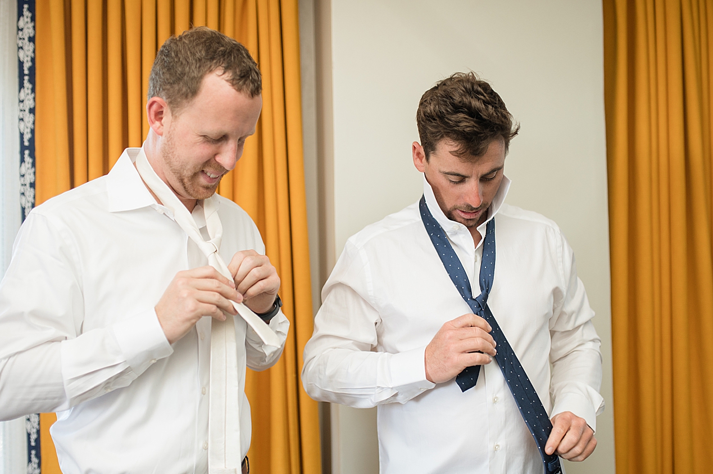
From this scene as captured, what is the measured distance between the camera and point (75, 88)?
2.25 metres

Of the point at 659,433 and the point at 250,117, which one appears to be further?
the point at 659,433

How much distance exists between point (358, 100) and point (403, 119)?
0.65 feet

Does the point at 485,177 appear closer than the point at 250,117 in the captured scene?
No

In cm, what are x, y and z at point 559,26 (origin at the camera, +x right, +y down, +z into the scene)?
(87, -91, 239)

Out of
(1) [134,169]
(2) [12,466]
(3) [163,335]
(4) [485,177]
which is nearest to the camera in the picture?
(3) [163,335]

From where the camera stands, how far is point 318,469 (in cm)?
225

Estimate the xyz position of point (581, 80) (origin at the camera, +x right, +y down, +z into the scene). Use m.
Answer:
(0.97, -0.67, 2.39)

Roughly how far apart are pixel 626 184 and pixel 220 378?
2089 millimetres

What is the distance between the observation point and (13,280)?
1131mm

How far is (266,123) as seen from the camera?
2376 mm

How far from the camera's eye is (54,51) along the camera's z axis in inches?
86.9

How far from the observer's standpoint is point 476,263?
1.69m

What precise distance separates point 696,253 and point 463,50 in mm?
1434

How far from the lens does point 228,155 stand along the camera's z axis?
1248 mm

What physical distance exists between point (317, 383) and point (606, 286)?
142 centimetres

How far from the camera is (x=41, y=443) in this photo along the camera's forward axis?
212cm

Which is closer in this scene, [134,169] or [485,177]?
[134,169]

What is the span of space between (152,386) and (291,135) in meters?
1.41

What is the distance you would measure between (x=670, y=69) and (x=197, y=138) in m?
2.33

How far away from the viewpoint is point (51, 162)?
2224 millimetres

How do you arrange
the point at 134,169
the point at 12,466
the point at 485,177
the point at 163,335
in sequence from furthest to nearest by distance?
the point at 12,466 → the point at 485,177 → the point at 134,169 → the point at 163,335

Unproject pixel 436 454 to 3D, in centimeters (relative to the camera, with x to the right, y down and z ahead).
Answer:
(23, 62, 155)
